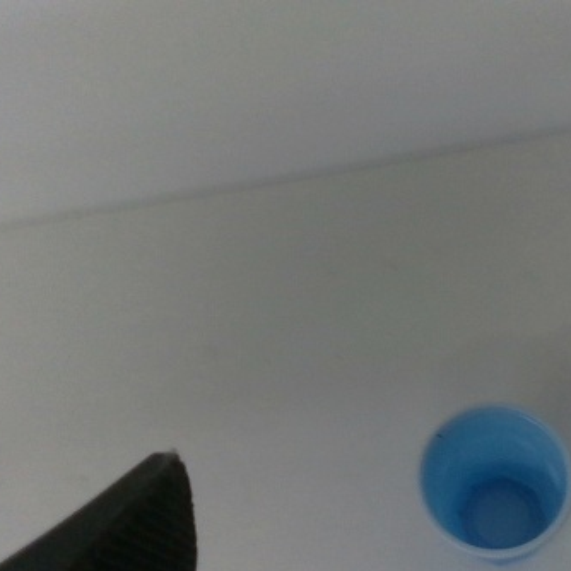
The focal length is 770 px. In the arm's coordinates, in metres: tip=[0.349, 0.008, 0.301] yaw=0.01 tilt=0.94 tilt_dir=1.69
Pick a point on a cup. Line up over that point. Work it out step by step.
Cup: at (496, 484)
Spot straight below the gripper: below the picture
Gap right in the picture: about 0.009 m
Gap up in the picture: about 0.116 m
Picture right, in the arm's axes = (cos(yaw), sin(yaw)) = (cos(0.01), sin(0.01)) = (1.000, 0.010)
Picture up, in the arm's axes = (-sin(yaw), cos(yaw)) = (-0.010, 1.000)
Move = gap right * picture right + gap up * picture up = 0.009 * (1.000, 0.010) + 0.116 * (-0.010, 1.000) = (0.008, 0.116) m
Goal = tip + move = (0.349, 0.008) + (0.008, 0.116) = (0.357, 0.124) m
Length of the move = sqrt(0.008^2 + 0.116^2) = 0.116 m
Lined up before moving (within 0.02 m)? 0.116 >= 0.02, so no
